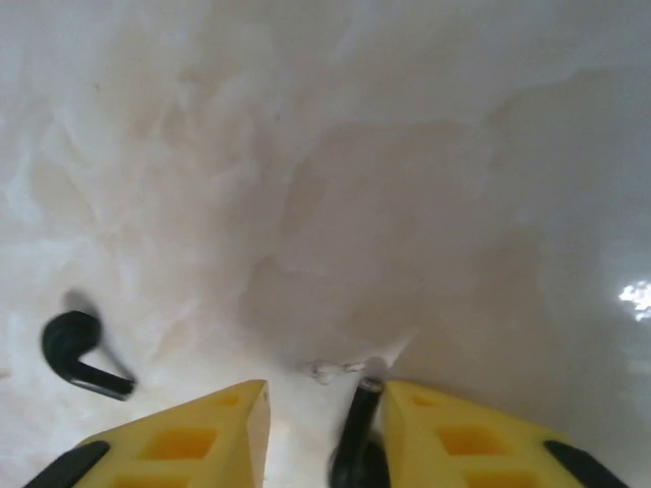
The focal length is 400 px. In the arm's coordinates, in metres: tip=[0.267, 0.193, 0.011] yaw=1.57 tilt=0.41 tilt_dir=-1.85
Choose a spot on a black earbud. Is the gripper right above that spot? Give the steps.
Black earbud: at (73, 332)
Spot straight below the gripper: (334, 388)
Gap right in the picture: about -0.080 m
Gap up in the picture: about 0.002 m
Picture right, in the arm's axes = (cos(yaw), sin(yaw)) = (cos(1.57), sin(1.57)) = (0.001, 1.000)
Picture up, in the arm's axes = (-sin(yaw), cos(yaw)) = (-1.000, 0.001)
Move = gap right * picture right + gap up * picture up = -0.080 * (0.001, 1.000) + 0.002 * (-1.000, 0.001) = (-0.002, -0.080) m
Goal = tip + move = (0.267, 0.193) + (-0.002, -0.080) = (0.265, 0.113) m
Length of the move = sqrt((-0.002)^2 + (-0.080)^2) = 0.080 m
Lined up (within 0.02 m)? 0.080 >= 0.02, so no
